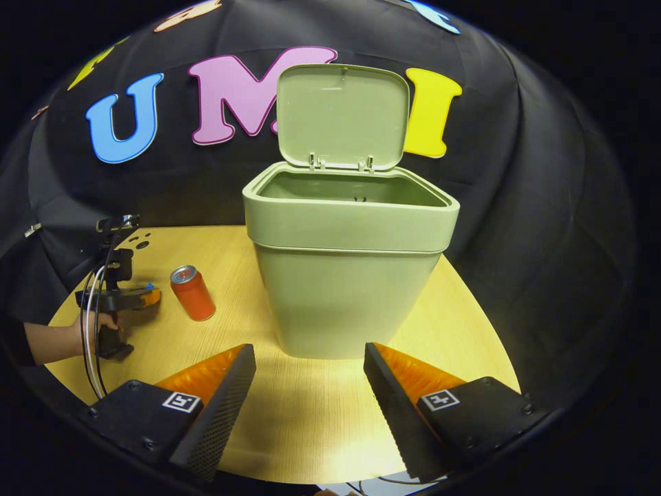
[INFO] extra camera distance the spot at pixel (193, 120) compared to the spot at pixel (264, 243): 20.6 cm
[INFO] depth to the spot at pixel (204, 287): 35.7 cm
[INFO] the spot at pixel (247, 129) depth from viewpoint: 43.0 cm
